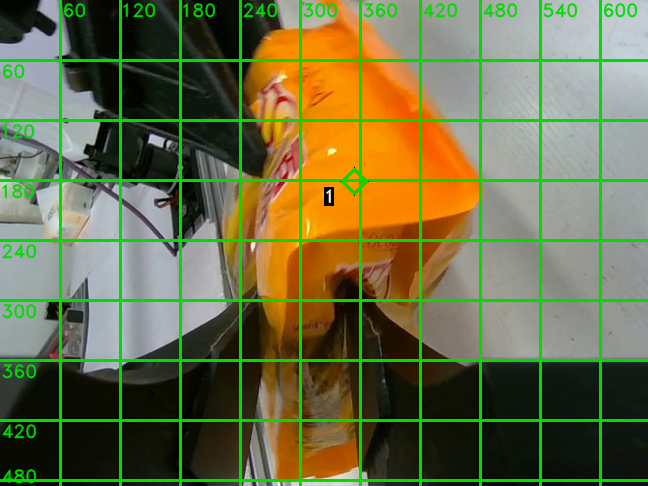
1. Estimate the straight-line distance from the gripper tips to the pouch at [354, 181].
About 5.2 cm.
